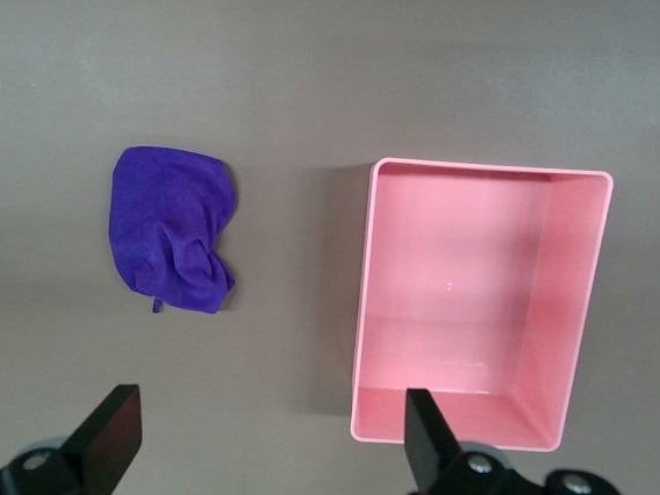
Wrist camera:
**For the purple cloth, is its width over 20 centimeters?
Options: Yes | No**
No

**What's the overall length of the purple cloth?
Options: 57.9 centimeters | 27.5 centimeters | 18.9 centimeters | 39.9 centimeters**
18.9 centimeters

**How far is the pink bin from where the picture was taken?
Options: 31.1 centimeters | 56.5 centimeters | 102.6 centimeters | 186.4 centimeters**
56.5 centimeters

**Estimate the true distance between the pink bin at (481, 253) and the purple cloth at (173, 195).
Options: 38.8 centimeters | 63.9 centimeters | 105.3 centimeters | 23.5 centimeters**
38.8 centimeters

**the depth at the purple cloth?
Options: 107.2 centimeters | 27.4 centimeters | 54.2 centimeters**
54.2 centimeters

